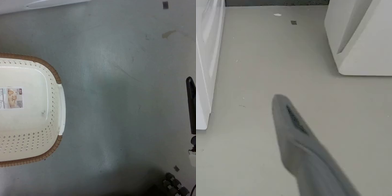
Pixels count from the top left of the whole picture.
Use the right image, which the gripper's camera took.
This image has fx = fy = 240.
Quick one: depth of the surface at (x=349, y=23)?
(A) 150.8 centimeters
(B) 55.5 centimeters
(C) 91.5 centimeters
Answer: B
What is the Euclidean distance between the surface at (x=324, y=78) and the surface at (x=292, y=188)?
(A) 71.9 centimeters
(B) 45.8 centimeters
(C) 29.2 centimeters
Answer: C
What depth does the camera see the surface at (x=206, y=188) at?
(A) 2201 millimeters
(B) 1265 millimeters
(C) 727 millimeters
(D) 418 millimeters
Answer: D
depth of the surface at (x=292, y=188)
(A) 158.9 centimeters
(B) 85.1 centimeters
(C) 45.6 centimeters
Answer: C
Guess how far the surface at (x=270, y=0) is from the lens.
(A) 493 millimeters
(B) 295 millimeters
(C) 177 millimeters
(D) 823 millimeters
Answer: D
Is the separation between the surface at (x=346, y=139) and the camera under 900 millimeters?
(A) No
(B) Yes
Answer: B
